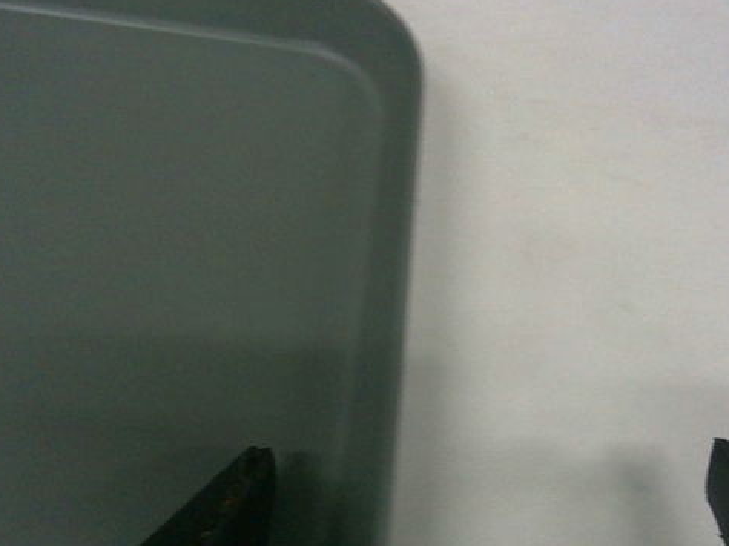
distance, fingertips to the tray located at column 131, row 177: 9.7 cm
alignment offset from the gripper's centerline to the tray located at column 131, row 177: 7.5 cm to the left and 3.2 cm up
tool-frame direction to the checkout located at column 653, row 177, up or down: up
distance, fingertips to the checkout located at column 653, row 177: 9.7 cm
